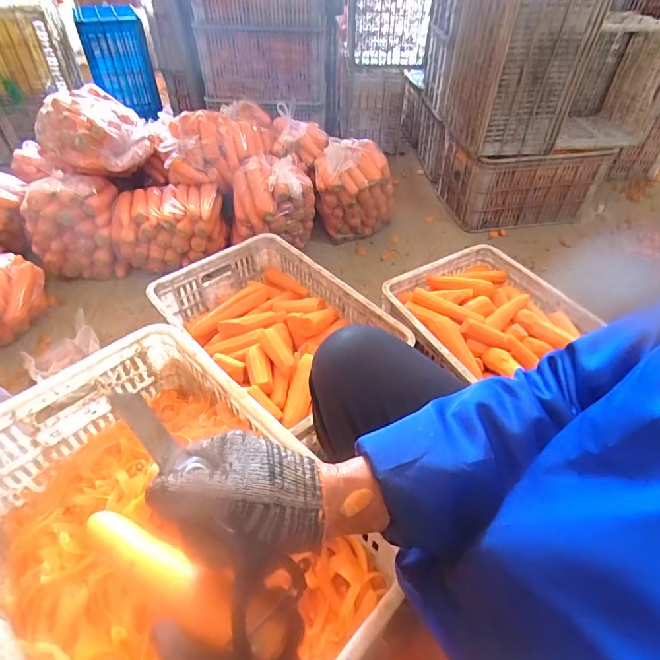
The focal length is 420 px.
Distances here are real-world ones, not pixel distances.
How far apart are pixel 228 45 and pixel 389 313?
5.400 feet

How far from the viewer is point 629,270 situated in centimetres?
139.3

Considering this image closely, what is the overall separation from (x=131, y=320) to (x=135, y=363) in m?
0.512

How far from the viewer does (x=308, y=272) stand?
1027 millimetres

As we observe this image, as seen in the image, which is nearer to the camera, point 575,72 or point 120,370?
point 120,370

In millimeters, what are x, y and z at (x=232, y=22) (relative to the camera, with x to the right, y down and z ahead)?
(-416, -1319, 1780)

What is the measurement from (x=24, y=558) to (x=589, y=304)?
1603 millimetres

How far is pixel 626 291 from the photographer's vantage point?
139.5cm

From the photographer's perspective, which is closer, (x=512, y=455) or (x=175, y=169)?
(x=512, y=455)

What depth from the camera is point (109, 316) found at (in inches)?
50.87

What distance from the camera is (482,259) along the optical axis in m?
1.050

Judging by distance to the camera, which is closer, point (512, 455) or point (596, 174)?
point (512, 455)

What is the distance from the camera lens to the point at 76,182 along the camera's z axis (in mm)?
1302

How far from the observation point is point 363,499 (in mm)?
316

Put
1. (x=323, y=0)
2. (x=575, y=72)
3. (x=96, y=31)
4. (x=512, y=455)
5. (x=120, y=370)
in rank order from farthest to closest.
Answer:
(x=96, y=31) > (x=323, y=0) > (x=575, y=72) > (x=120, y=370) > (x=512, y=455)

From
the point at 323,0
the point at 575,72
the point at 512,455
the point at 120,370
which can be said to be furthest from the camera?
the point at 323,0

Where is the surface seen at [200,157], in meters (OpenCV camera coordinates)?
(-0.437, -0.583, 1.418)

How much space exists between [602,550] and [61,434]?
83.2 centimetres

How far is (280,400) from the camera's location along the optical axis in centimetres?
81.8

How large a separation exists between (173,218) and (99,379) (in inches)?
27.08

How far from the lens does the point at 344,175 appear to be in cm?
135.3

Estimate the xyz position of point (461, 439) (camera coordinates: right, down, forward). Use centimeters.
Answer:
(10.5, 8.7, 34.1)

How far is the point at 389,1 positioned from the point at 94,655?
2718 mm
